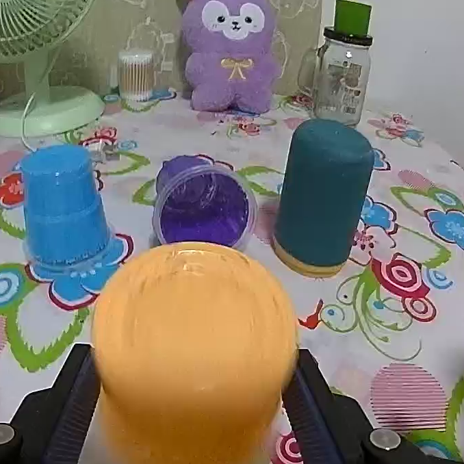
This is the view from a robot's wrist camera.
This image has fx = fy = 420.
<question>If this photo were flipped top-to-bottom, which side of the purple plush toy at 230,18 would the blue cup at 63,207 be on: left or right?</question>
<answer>left</answer>
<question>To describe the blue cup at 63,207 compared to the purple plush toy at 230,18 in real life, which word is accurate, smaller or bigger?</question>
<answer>smaller</answer>
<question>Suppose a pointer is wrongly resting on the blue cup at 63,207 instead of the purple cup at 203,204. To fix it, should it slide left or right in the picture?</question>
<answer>right</answer>
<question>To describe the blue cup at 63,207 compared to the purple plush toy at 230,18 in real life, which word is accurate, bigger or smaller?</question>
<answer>smaller</answer>
